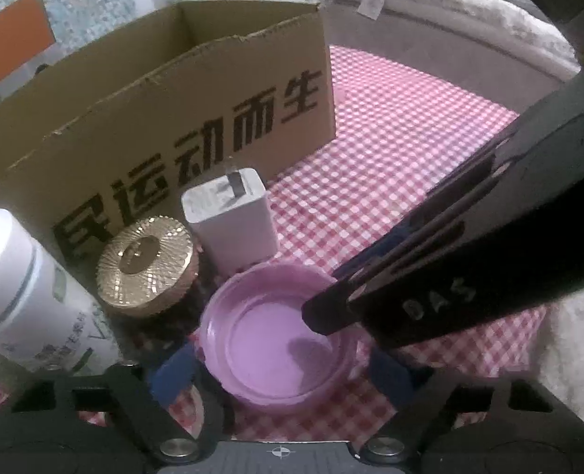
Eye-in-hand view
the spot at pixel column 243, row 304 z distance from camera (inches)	6.6
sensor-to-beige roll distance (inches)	Not in the image.
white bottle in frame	Yes.
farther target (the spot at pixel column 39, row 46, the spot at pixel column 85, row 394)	spot at pixel column 39, row 46
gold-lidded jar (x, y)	column 146, row 267
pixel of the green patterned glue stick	Can't see any green patterned glue stick.
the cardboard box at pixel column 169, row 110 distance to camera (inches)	6.4
